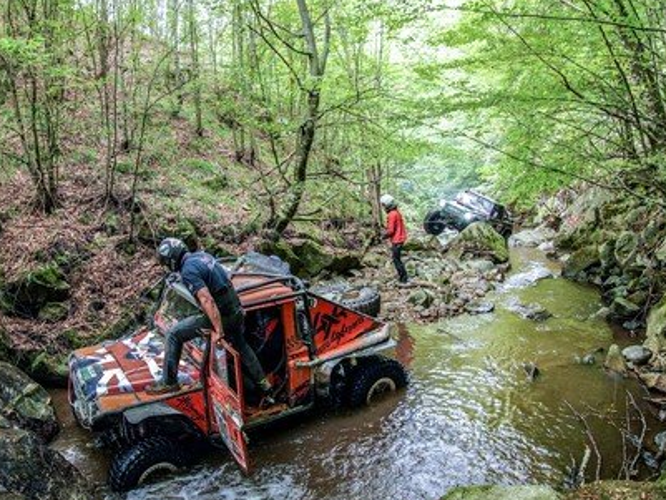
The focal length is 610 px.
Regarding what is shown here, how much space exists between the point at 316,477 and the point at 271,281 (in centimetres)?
208

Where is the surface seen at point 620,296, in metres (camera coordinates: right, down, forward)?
(5.00, 0.82, 11.26)

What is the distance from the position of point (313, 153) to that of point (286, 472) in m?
12.6

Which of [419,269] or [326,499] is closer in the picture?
[326,499]

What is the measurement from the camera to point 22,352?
8207mm

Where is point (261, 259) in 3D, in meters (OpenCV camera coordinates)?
(-0.87, 0.12, 7.19)

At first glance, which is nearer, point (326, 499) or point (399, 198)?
point (326, 499)

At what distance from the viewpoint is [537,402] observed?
25.9 ft

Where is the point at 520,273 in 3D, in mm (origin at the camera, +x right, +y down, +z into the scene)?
(4444, 567, 15152)

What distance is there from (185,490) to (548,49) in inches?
287

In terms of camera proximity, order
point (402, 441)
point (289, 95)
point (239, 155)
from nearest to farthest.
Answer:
point (402, 441)
point (289, 95)
point (239, 155)

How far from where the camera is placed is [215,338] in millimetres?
5601

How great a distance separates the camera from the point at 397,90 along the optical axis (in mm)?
12039

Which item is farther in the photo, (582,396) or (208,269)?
(582,396)

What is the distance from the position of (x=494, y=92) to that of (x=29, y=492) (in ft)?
24.6

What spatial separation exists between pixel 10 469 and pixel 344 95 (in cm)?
926

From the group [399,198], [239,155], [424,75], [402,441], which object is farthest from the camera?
[399,198]

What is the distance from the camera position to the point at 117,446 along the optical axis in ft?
20.4

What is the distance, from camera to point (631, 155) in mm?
10632

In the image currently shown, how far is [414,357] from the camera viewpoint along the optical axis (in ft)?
30.9

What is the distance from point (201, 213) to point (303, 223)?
341cm

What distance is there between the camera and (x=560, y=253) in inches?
694

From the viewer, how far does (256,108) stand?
607 inches
